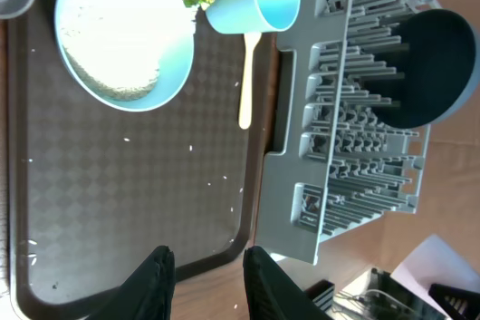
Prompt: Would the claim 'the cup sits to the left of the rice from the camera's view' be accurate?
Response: no

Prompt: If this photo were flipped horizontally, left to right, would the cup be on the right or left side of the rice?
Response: left

